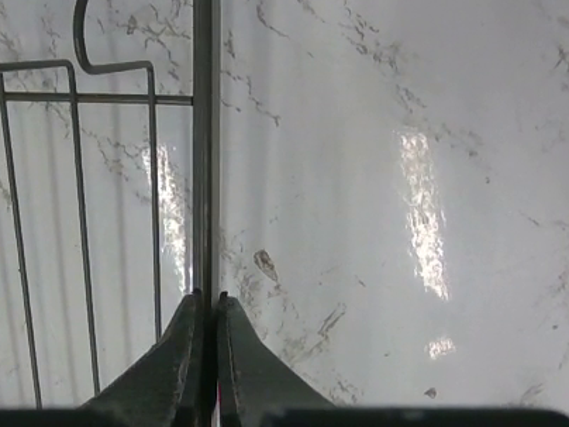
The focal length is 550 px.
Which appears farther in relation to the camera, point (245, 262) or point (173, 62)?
point (245, 262)

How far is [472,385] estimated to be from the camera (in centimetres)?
25.3

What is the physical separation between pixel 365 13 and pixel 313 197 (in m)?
0.073

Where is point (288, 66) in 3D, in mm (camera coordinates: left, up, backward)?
(-1, 56, -216)

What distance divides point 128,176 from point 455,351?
161 millimetres

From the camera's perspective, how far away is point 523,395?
25.3 cm

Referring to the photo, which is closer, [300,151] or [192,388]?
[192,388]

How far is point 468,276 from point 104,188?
159 mm

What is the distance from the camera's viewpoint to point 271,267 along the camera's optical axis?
0.241 metres

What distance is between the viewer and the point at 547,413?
1.45 inches

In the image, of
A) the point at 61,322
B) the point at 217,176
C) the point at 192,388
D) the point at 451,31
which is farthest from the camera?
the point at 61,322

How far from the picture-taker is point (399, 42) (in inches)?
8.33

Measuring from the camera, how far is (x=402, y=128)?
0.221 m

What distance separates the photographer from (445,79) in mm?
215

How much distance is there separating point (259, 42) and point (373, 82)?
46 millimetres

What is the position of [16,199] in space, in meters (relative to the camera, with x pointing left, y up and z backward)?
(0.122, 0.007, -0.238)

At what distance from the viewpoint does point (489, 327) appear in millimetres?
244

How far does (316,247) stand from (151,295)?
3.11 inches

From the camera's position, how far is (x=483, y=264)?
235mm

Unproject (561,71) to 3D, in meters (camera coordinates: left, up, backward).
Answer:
(-0.099, 0.051, -0.212)

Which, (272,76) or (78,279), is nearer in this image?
(272,76)

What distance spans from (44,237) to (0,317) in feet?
0.175

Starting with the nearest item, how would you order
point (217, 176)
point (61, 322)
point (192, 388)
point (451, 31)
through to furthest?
point (192, 388) → point (451, 31) → point (217, 176) → point (61, 322)
